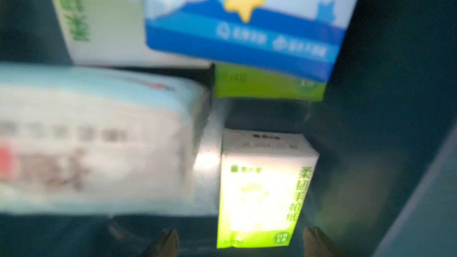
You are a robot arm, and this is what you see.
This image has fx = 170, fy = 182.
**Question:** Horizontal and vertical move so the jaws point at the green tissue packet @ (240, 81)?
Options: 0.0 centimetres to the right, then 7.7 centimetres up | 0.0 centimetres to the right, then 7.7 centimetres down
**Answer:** 0.0 centimetres to the right, then 7.7 centimetres up

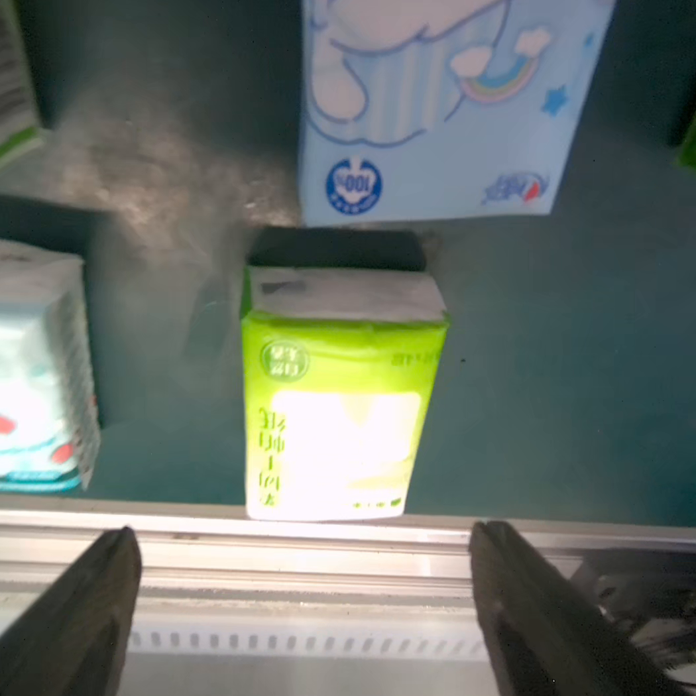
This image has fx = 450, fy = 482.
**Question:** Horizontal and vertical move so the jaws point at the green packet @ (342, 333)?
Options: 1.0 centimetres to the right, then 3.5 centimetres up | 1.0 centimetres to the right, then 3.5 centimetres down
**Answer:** 1.0 centimetres to the right, then 3.5 centimetres up

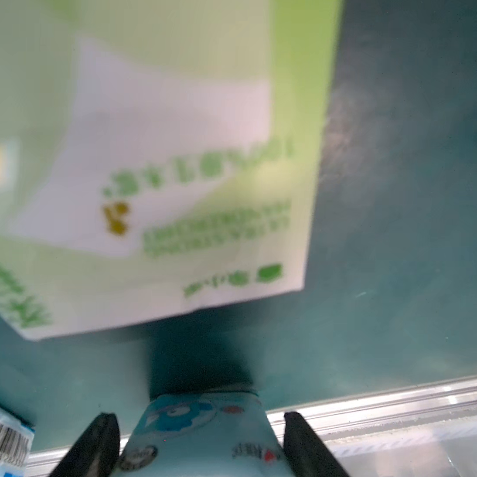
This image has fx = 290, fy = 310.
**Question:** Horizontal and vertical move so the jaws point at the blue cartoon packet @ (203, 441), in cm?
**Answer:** 0.0 centimetres to the right, then 0.8 centimetres down

